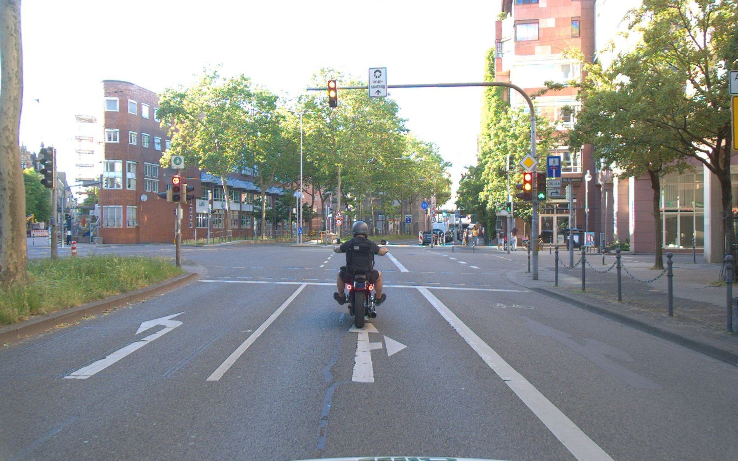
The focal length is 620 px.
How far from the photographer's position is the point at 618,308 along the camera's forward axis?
1117cm

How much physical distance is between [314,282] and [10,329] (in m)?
9.05

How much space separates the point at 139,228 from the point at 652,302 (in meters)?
69.5

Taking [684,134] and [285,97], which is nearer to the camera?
[684,134]

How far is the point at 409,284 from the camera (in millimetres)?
16588

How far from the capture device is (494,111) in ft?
204

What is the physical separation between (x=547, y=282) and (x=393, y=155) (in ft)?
203

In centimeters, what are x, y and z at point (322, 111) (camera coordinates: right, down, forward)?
(-495, -1032, 5808)

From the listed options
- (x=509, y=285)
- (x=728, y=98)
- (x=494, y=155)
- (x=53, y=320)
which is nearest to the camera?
(x=53, y=320)

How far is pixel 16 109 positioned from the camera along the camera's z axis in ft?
36.6

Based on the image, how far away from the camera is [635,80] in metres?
14.8

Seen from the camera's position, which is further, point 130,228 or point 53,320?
point 130,228

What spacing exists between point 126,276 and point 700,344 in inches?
435

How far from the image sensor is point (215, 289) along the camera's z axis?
15.2 metres

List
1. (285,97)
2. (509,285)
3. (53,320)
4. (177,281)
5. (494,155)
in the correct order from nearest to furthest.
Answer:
(53,320) → (177,281) → (509,285) → (494,155) → (285,97)

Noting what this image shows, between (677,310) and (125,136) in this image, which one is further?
(125,136)

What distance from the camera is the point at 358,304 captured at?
9168 millimetres

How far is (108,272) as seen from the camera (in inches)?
540

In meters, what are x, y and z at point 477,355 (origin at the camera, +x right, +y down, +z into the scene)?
(1.23, 1.48, 7.49)

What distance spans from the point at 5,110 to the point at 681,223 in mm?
51666

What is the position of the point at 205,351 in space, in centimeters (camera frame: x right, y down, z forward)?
(-210, 147, 766)

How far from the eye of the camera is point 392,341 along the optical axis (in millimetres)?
8363

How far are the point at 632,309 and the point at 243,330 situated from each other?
22.2ft
